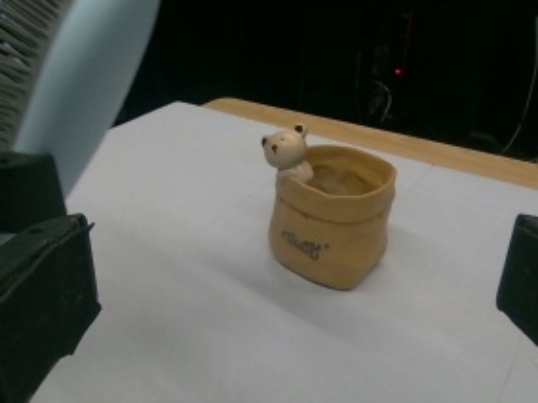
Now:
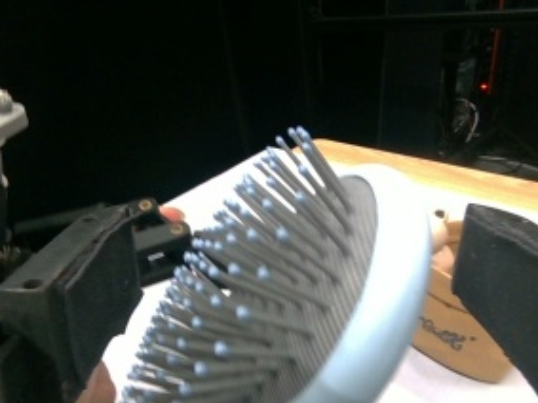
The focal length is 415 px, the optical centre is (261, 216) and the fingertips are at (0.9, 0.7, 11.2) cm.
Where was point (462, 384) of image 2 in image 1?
[319, 294]
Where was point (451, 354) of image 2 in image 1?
[310, 264]
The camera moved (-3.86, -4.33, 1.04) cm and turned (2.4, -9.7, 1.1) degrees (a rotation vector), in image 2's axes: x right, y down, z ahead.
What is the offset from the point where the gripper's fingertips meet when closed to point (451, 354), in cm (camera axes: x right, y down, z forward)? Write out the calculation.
In image 1: (310, 264)
Lens distortion: small
With the camera's turn undone = (310, 264) rotated by (-2.4, 9.7, -1.1) degrees = (385, 282)
Parallax in y = 282 − 354 = -72 px
Pixels from centre = 282 − 216 = 66 px
Depth = (focal length × move down − pixels from centre × move ahead) ÷ parallax = (415 × (-4.33) − 66 × 1.04) ÷ (-72) = (-1796.95 − 68.64) ÷ (-72) = -1865.59 ÷ (-72) = 25.9 cm
Right of the camera = (x − centre x) × depth ÷ focal length = (451 − 261) × 25.9 ÷ 415 = 11.9 cm
Down from the camera = (y − centre y) × depth ÷ focal length = (354 − 216) × 25.9 ÷ 415 = 8.6 cm
Offset = (right, down, depth) − fingertips = (11.9, 8.6, 25.9) − (0.9, 0.7, 11.2) = (11.0, 7.9, 14.7) cm
Between the fingers? no
